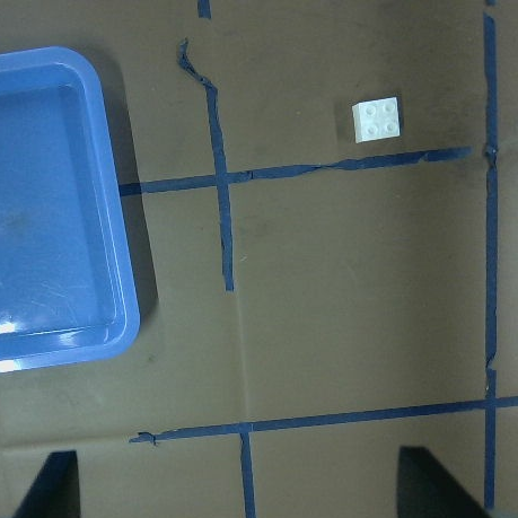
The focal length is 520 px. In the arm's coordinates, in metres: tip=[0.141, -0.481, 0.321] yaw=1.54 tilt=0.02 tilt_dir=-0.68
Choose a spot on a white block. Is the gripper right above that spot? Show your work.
White block: pixel (376, 117)
Going straight down, the gripper lands at: (214, 289)
Gap right in the image ≈ 0.136 m
Gap up in the image ≈ 0.146 m
Image right, in the arm's axes = (cos(yaw), sin(yaw)) = (cos(1.54), sin(1.54)) = (0.031, 1.000)
Image up, in the arm's axes = (-sin(yaw), cos(yaw)) = (-1.000, 0.031)
Move = gap right * image right + gap up * image up = 0.136 * (0.031, 1.000) + 0.146 * (-1.000, 0.031) = (-0.142, 0.141) m
Goal = tip + move = (0.141, -0.481) + (-0.142, 0.141) = (-0.001, -0.340) m
Distance to move = sqrt((-0.142)^2 + 0.141^2) = 0.200 m
Lined up (within 0.02 m)? 0.200 >= 0.02, so no
